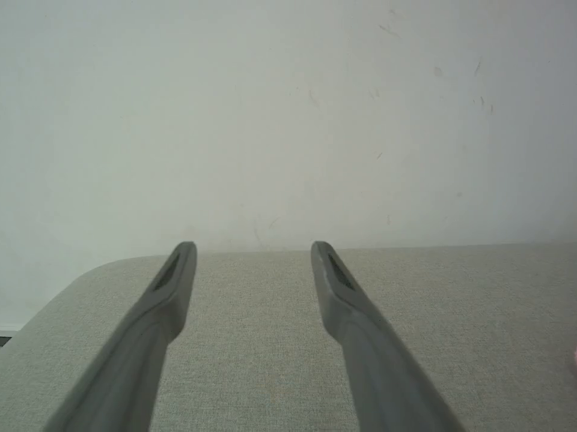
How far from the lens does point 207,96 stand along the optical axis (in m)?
0.504

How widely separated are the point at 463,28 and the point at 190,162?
50.3cm

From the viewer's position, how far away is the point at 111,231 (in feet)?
2.026

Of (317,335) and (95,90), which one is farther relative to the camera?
(95,90)

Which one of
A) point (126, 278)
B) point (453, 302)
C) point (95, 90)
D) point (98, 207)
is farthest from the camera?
point (98, 207)

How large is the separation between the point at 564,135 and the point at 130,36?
2.491 feet

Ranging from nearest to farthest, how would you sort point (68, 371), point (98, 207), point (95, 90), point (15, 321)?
1. point (68, 371)
2. point (95, 90)
3. point (98, 207)
4. point (15, 321)

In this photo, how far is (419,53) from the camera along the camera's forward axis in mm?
476

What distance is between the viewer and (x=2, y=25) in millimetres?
448

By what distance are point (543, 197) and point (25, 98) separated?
984mm

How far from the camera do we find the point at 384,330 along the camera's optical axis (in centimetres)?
7.0

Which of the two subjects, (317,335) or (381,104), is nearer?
(317,335)

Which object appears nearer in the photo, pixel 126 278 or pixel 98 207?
pixel 126 278

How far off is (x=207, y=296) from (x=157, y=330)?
0.304 m

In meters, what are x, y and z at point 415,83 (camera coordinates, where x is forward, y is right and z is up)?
(0.495, 0.207, 0.217)

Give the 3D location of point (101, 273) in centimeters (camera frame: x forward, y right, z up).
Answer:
(45.5, -30.1, -9.4)

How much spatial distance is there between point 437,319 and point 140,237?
56.6cm

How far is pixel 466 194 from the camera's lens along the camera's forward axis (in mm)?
574

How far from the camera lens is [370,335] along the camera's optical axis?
6.9cm

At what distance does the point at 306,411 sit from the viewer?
223 mm

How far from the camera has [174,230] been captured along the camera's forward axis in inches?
24.18

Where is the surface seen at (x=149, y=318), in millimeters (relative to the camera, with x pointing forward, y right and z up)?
(73, -35, -26)

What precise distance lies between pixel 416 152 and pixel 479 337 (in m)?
0.348
